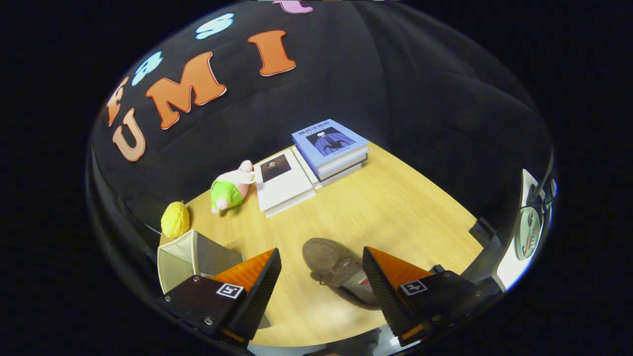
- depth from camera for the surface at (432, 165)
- About 74.4 cm.
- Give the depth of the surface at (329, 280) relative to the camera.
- About 21.3 cm.
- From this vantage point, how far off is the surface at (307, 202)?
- About 44.5 cm.
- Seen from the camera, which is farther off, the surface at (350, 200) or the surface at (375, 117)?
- The surface at (375, 117).
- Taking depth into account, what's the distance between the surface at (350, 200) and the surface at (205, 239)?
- About 35.8 cm.
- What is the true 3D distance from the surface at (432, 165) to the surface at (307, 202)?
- About 74.4 cm.
